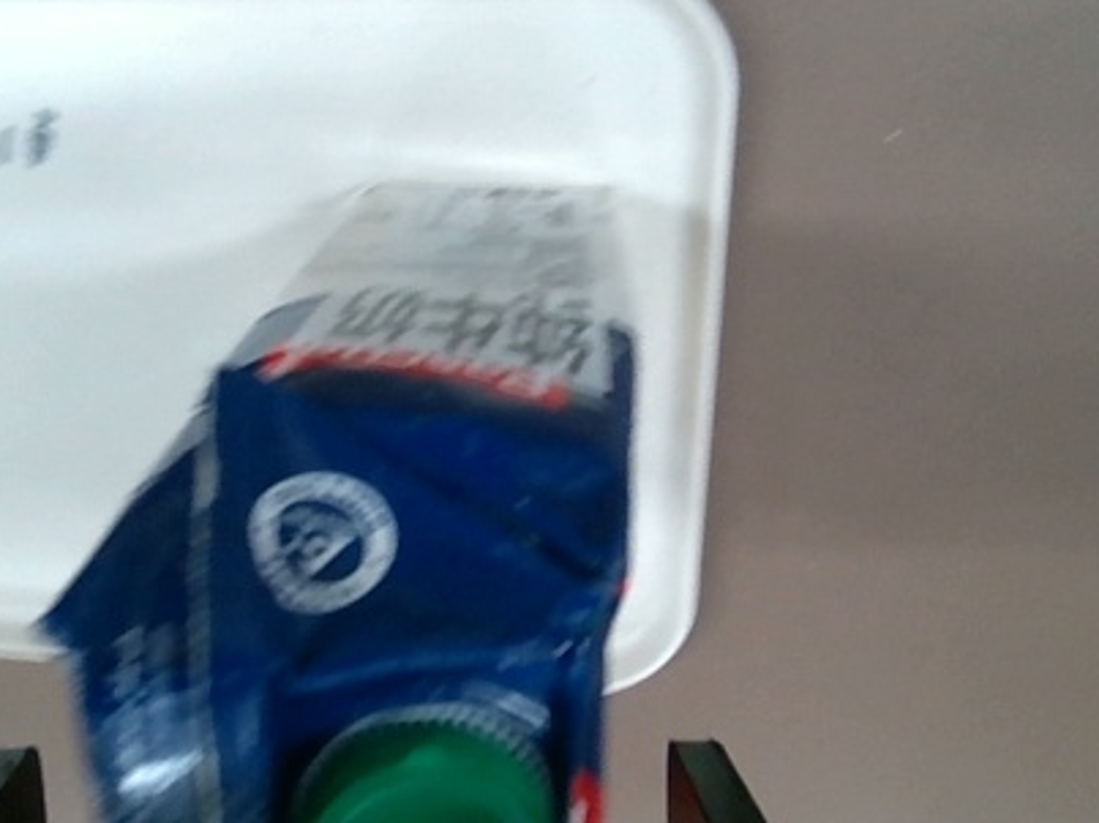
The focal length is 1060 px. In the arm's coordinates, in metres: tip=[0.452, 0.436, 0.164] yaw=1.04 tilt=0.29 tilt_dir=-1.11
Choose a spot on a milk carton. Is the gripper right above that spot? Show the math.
Milk carton: pixel (369, 674)
Where the gripper would land: (474, 389)
Offset right in the image ≈ 0.010 m, ignoring height (the point only appears left of the landing spot because of the viewpoint)
Offset up in the image ≈ 0.041 m, ignoring height (the point only appears below the landing spot because of the viewpoint)
Image right, in the arm's axes = (cos(yaw), sin(yaw)) = (cos(1.04), sin(1.04)) = (0.506, 0.862)
Image up, in the arm's axes = (-sin(yaw), cos(yaw)) = (-0.862, 0.506)
Move = offset right · image right + offset up · image up = 0.010 · (0.506, 0.862) + 0.041 · (-0.862, 0.506) = (-0.030, 0.029) m
Goal = tip + move = (0.452, 0.436) + (-0.030, 0.029) = (0.422, 0.465) m
Distance to move = √((-0.030)² + 0.029²) = 0.042 m
Lined up (within 0.02 m)? 0.042 ≥ 0.02, so no
